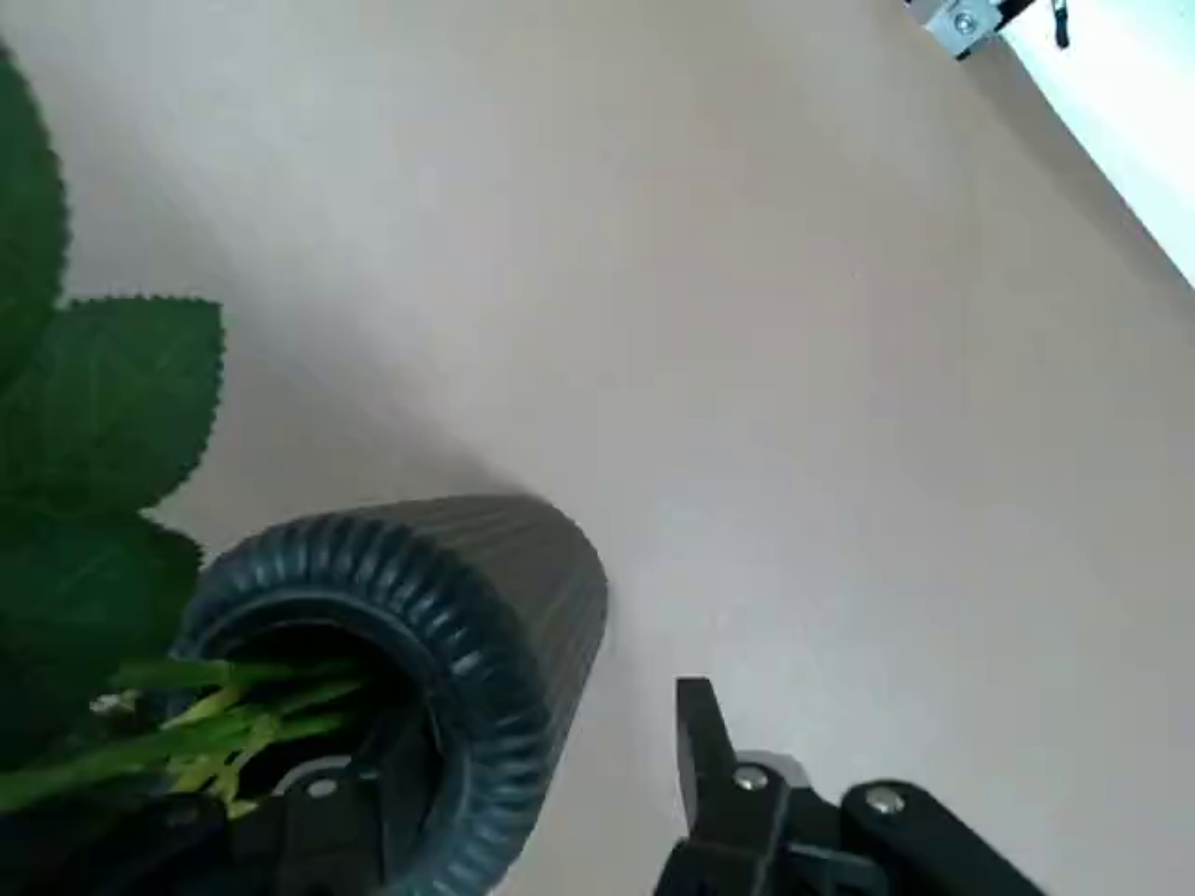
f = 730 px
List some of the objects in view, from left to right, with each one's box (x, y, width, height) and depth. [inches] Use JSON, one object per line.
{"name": "green leafy plant", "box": [0, 47, 358, 765], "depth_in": 4.1}
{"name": "dark gray ribbed vase", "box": [176, 495, 431, 401], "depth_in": 6.2}

